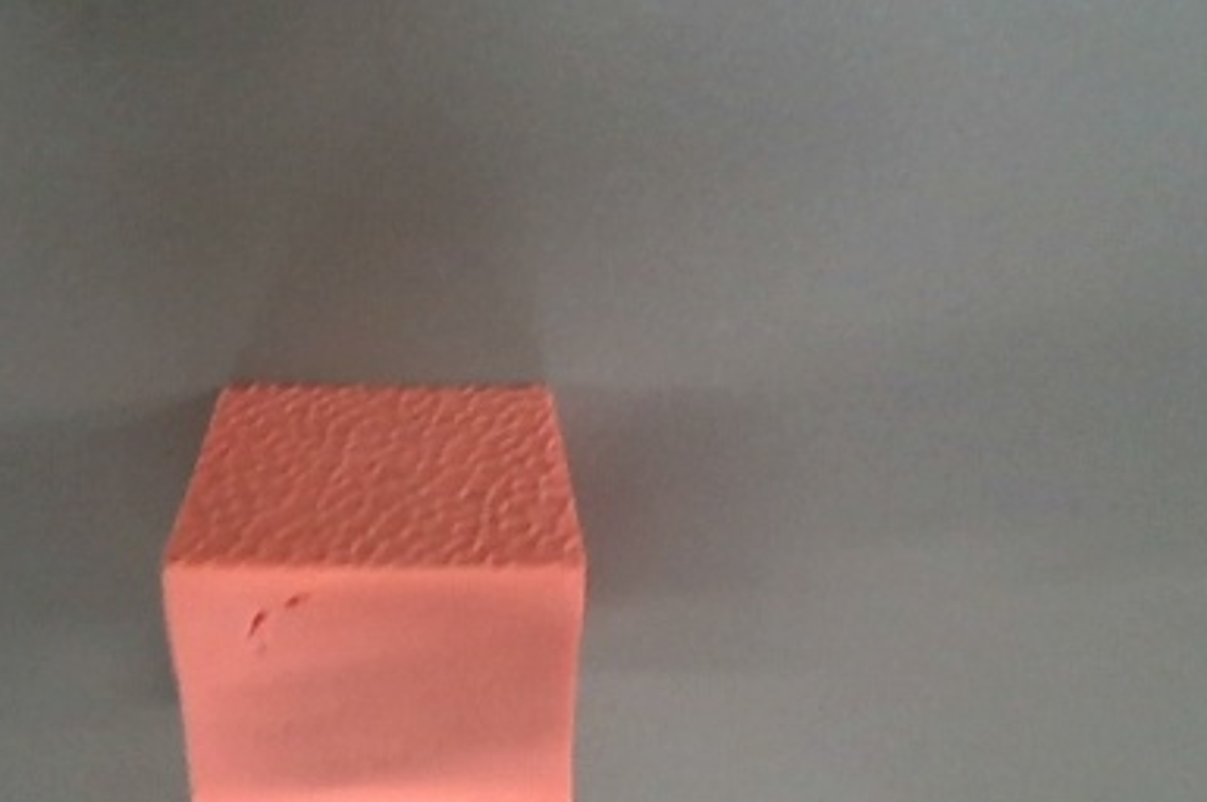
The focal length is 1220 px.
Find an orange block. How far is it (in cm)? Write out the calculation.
Position in the image: (380, 671)
Edge pixels: (167, 637), (581, 637)
Size in pixels = 581 − 167 = 414 px
Physical size ≈ 6.2 cm
Distance from the camera = focal length × physical size / size in pixels = 1220 × 6.2 / 414 = 18.3 cm
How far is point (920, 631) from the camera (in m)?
0.25
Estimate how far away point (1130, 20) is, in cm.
19.4
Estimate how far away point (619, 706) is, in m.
0.26
